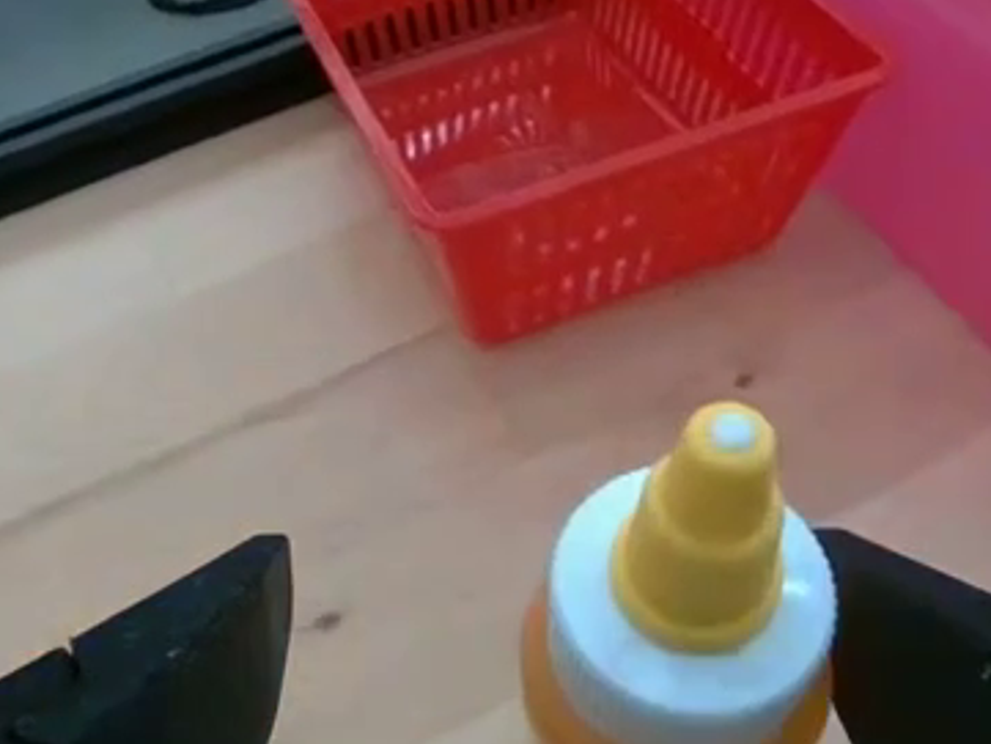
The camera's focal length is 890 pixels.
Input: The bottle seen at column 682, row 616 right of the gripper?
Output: Yes.
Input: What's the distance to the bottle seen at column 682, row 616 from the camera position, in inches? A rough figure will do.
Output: 3 inches.
